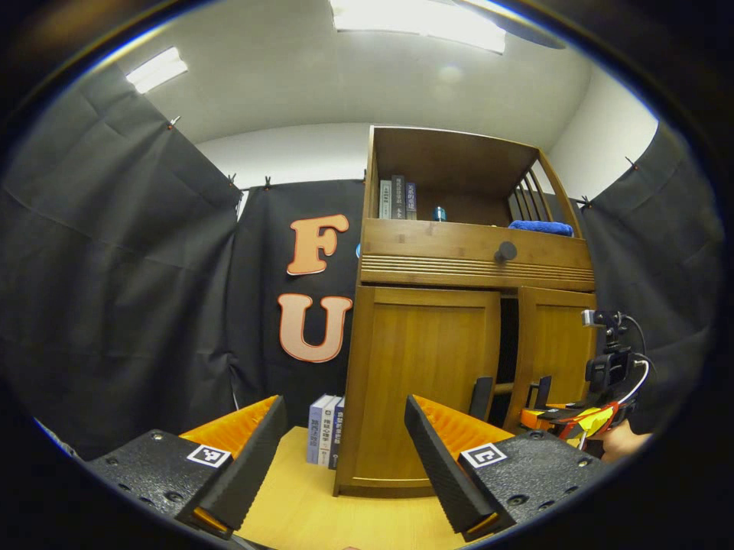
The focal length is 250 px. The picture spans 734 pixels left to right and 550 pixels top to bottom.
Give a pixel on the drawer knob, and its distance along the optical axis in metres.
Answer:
(506,250), 0.411 metres

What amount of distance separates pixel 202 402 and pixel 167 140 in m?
1.112

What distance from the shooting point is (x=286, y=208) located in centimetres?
108.4

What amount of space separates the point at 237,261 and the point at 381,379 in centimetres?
89.1

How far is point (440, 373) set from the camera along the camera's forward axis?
39.6 centimetres

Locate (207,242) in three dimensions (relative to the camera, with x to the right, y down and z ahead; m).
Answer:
(-0.637, -0.152, 0.826)

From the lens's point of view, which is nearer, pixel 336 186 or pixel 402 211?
pixel 402 211

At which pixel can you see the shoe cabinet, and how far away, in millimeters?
(472, 260), 447 millimeters

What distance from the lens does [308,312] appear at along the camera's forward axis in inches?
37.36

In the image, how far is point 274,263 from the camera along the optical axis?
100.9cm

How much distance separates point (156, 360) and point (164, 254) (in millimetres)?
394

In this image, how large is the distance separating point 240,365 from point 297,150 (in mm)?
1943

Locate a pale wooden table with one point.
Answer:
(319, 512)

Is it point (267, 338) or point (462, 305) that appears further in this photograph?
point (267, 338)

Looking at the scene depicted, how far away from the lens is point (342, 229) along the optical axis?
1.019 metres

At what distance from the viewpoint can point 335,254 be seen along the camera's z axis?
0.991 m

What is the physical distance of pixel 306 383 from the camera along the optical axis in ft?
2.933

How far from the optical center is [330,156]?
1769mm

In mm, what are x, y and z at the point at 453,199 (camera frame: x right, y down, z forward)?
(361, -350, 921)

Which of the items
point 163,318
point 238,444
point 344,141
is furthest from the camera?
point 344,141
